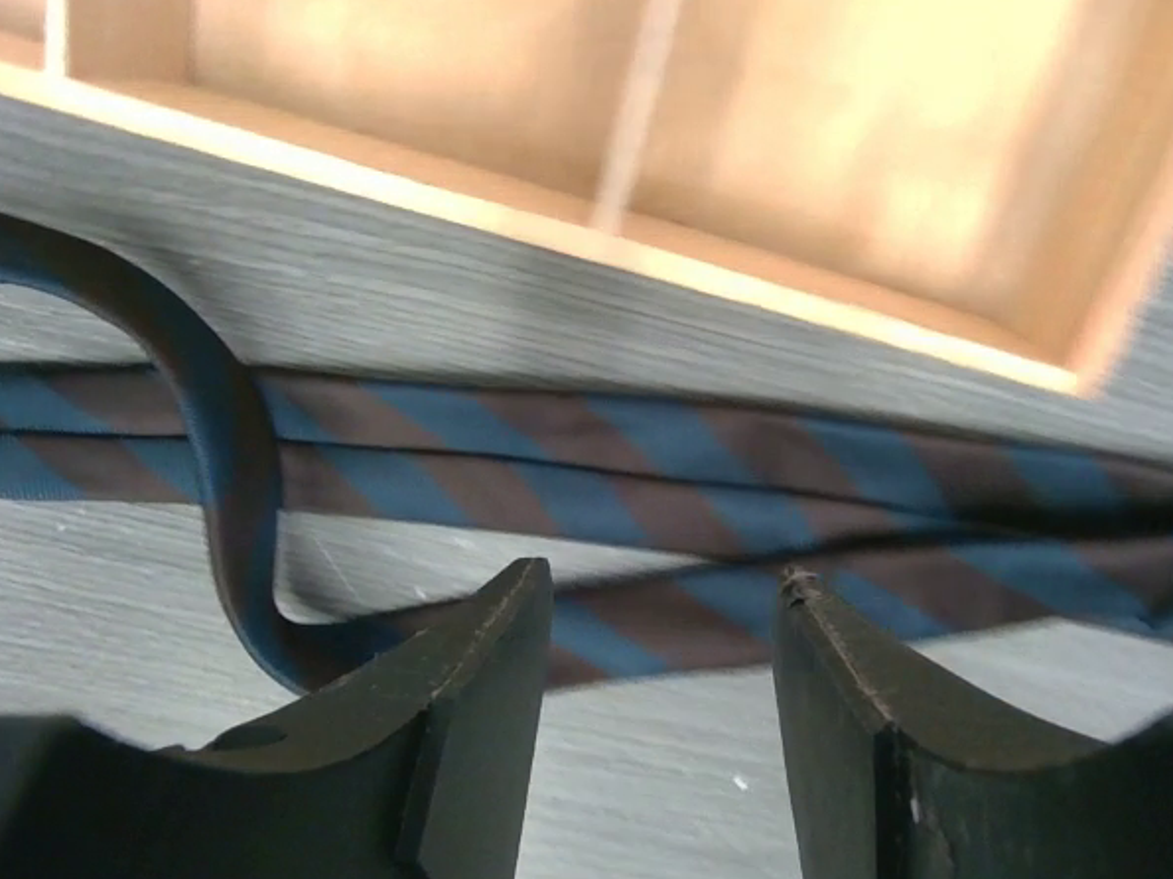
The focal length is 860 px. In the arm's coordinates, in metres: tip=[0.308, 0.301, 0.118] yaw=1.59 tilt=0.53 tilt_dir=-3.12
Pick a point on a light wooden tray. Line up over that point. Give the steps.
Light wooden tray: at (894, 162)
Spot straight below the gripper: (659, 423)
Offset right in the image ≈ 0.059 m
Offset up in the image ≈ 0.070 m
Image right, in the arm's axes = (cos(yaw), sin(yaw)) = (cos(1.59), sin(1.59)) = (-0.019, 1.000)
Image up, in the arm's axes = (-sin(yaw), cos(yaw)) = (-1.000, -0.019)
Move = offset right × image right + offset up × image up = 0.059 × (-0.019, 1.000) + 0.070 × (-1.000, -0.019) = (-0.071, 0.058) m
New position = tip + move = (0.308, 0.301) + (-0.071, 0.058) = (0.237, 0.359) m
Distance to move = √((-0.071)² + 0.058²) = 0.092 m
Already lined up (within 0.02 m)? 0.092 ≥ 0.02, so no
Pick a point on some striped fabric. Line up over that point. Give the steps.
Striped fabric: at (968, 531)
Spot straight below the gripper: (659, 423)
Offset right in the image ≈ 0.092 m
Offset up in the image ≈ -0.034 m
Image right, in the arm's axes = (cos(yaw), sin(yaw)) = (cos(1.59), sin(1.59)) = (-0.019, 1.000)
Image up, in the arm's axes = (-sin(yaw), cos(yaw)) = (-1.000, -0.019)
Move = offset right × image right + offset up × image up = 0.092 × (-0.019, 1.000) + (-0.034) × (-1.000, -0.019) = (0.032, 0.093) m
New position = tip + move = (0.308, 0.301) + (0.032, 0.093) = (0.340, 0.394) m
Distance to move = √(0.032² + 0.093²) = 0.098 m
Already lined up (within 0.02 m)? 0.098 ≥ 0.02, so no
